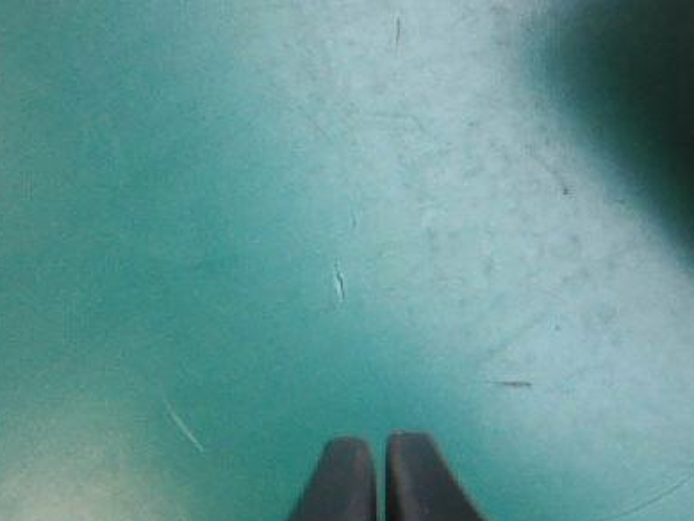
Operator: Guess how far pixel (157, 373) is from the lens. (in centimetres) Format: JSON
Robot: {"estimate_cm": 23.1}
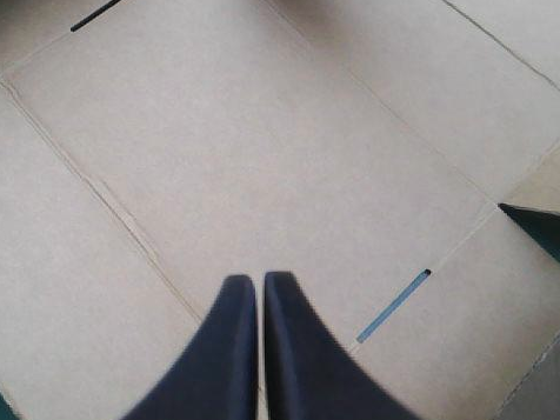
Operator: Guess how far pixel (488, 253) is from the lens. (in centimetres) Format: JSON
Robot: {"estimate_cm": 36.4}
